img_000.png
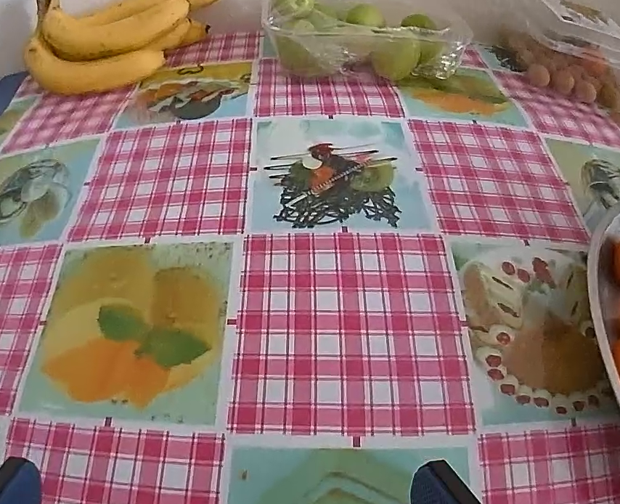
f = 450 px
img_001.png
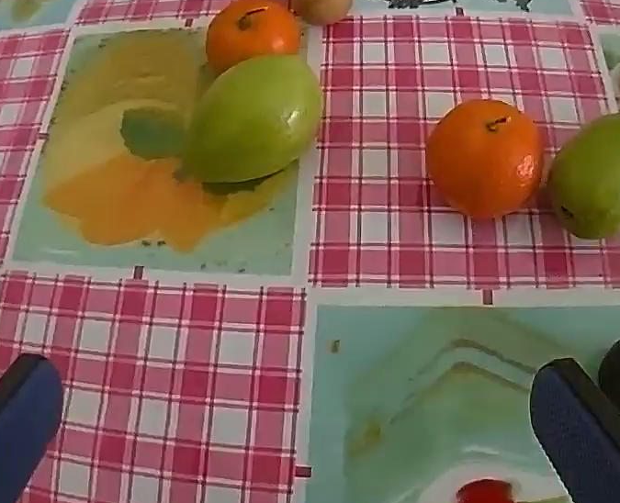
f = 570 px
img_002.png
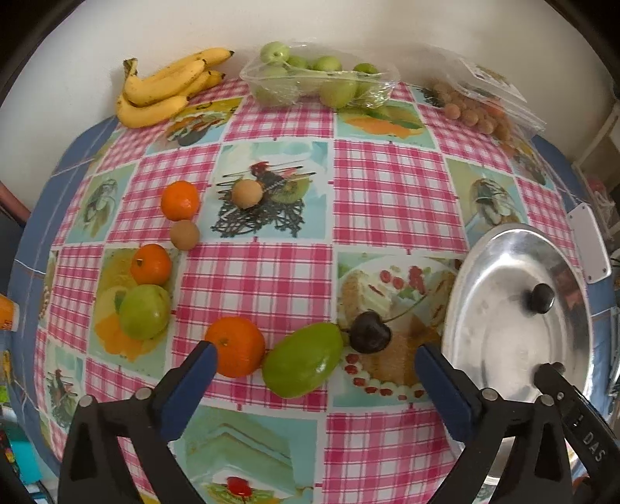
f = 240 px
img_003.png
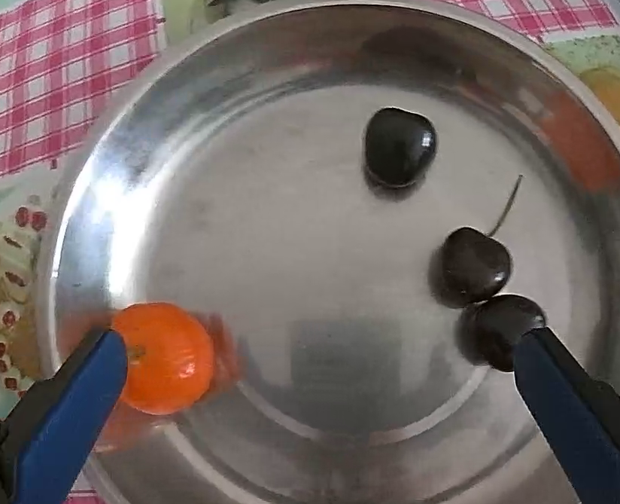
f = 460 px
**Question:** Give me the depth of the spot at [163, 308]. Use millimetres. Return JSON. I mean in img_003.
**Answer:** {"estimate_mm": 153}

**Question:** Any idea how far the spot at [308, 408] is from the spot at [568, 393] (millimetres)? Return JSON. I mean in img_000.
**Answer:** {"estimate_mm": 147}

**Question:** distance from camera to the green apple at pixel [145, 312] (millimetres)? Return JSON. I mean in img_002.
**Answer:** {"estimate_mm": 137}

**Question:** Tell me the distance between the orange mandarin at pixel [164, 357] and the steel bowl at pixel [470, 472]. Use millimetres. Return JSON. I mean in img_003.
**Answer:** {"estimate_mm": 121}

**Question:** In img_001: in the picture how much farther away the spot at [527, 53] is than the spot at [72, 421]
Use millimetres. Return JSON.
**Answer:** {"estimate_mm": 39}

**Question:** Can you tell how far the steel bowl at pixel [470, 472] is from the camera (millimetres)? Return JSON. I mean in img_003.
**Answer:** {"estimate_mm": 157}

